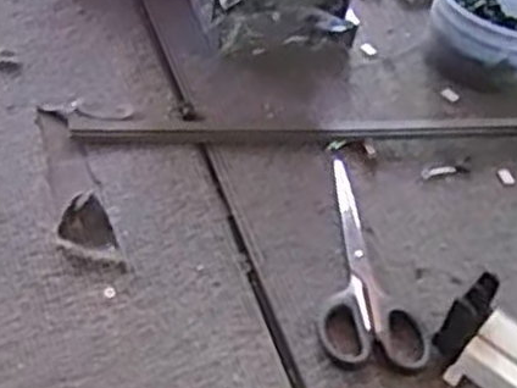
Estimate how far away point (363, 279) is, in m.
0.57
